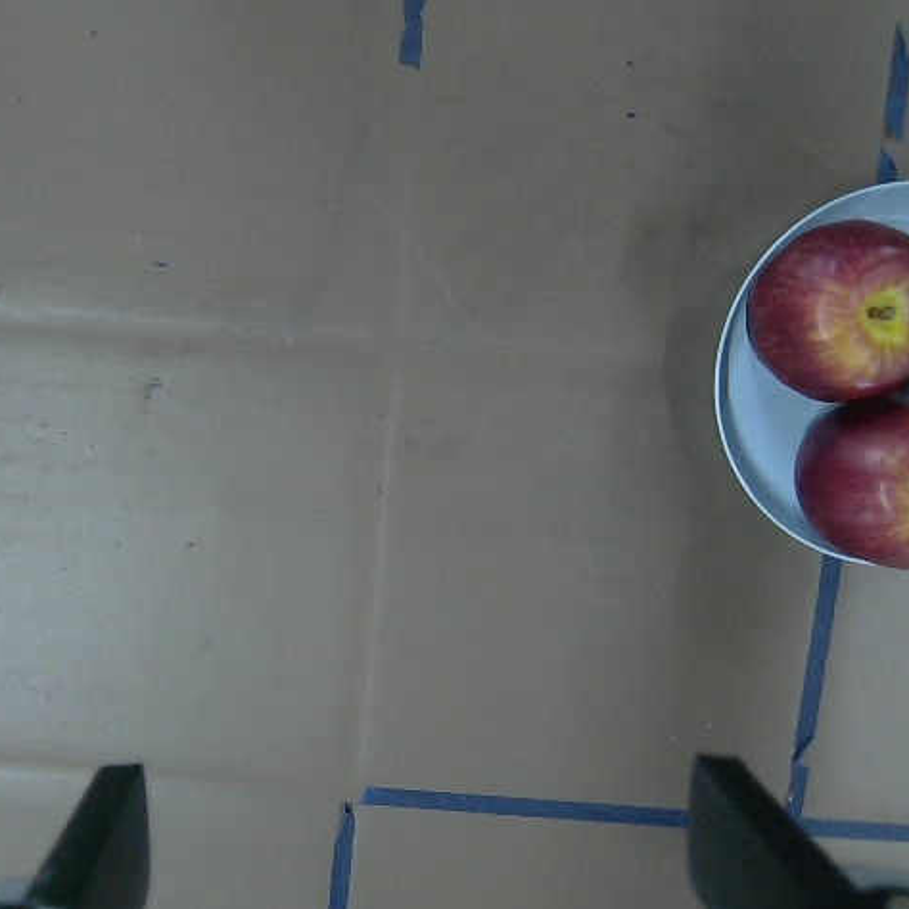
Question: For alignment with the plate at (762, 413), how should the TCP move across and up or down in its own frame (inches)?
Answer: The gripper should go 7 inches right and 2 inches up.

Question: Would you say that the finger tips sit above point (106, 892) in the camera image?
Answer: Yes.

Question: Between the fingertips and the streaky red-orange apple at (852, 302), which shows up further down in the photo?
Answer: The fingertips are further down in the photo.

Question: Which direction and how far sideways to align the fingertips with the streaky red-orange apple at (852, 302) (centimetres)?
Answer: Close to 19 centimetres right.

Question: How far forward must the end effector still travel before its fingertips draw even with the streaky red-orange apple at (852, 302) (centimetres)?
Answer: Still 22 centimetres.

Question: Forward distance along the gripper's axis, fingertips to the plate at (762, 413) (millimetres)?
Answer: 282 millimetres in the pointing direction.

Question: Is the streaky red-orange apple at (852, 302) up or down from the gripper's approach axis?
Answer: It's up in the gripper's frame.

